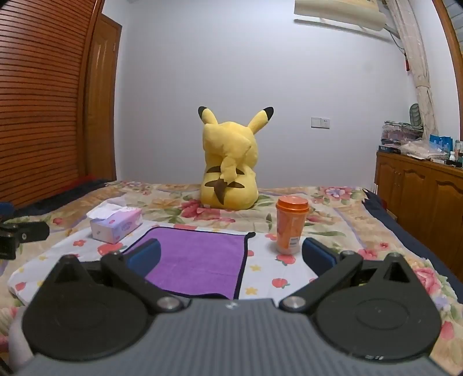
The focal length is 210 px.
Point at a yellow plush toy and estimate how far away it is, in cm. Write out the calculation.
Location: (229, 186)
Edge pixels: (235, 123), (235, 209)
Span in the image = 209 − 123 = 86 px
Physical span ≈ 35.6 cm
Distance from the camera = focal length × physical span ÷ span in the image = 210 × 35.6 ÷ 86 = 86.9 cm
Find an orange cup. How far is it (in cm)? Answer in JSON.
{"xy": [291, 208], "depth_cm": 47.6}
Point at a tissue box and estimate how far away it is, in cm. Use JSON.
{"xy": [110, 230], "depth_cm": 49.3}
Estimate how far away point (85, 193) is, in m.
0.85
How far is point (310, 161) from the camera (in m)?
1.77
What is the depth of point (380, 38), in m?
1.34
